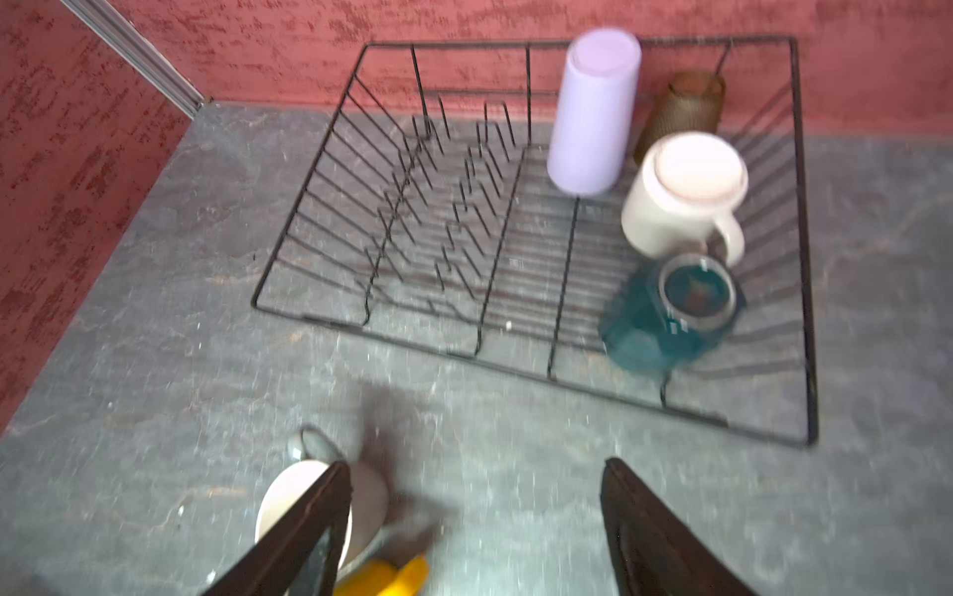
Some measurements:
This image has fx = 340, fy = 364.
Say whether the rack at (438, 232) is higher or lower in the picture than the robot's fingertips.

higher

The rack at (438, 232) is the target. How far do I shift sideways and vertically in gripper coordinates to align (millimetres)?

left by 37 millimetres, then down by 48 millimetres

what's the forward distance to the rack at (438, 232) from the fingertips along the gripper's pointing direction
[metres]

0.362 metres

